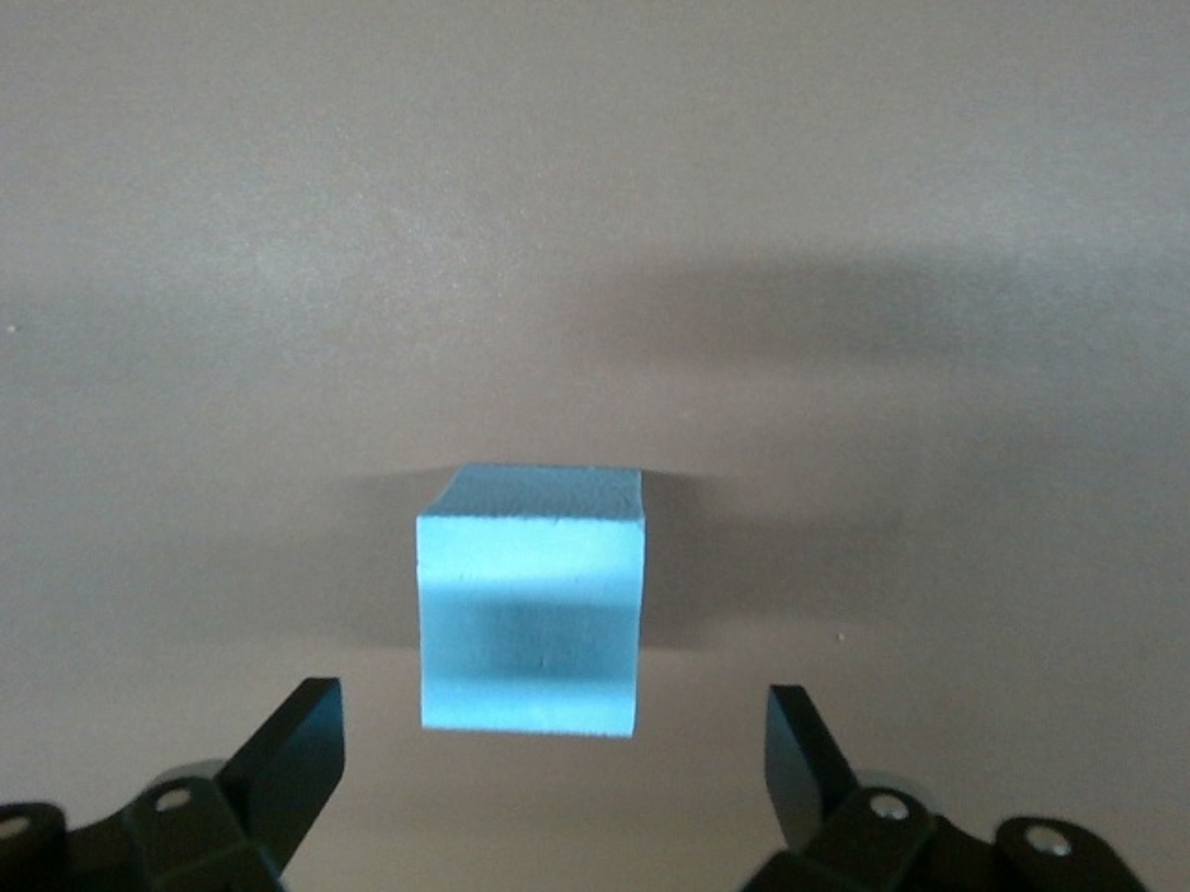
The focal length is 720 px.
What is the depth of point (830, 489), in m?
0.234
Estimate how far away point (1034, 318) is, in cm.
22.1
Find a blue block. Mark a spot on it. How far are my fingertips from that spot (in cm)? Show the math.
Where the fingertips would meet: at (555, 726), depth ≈ 16.4 cm
Blue block: at (530, 552), depth ≈ 18.0 cm
Ahead = object depth − fingertip depth = 18.0 − 16.4 = 1.6 cm
Right of the fingertips ≈ -0.7 cm
Down from the fingertips ≈ -3.8 cm
Total distance = √(ahead² + right² + down²) = √(1.6² + (-0.7)² + (-3.8)²) = 4.2 cm
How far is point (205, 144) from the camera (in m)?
0.216
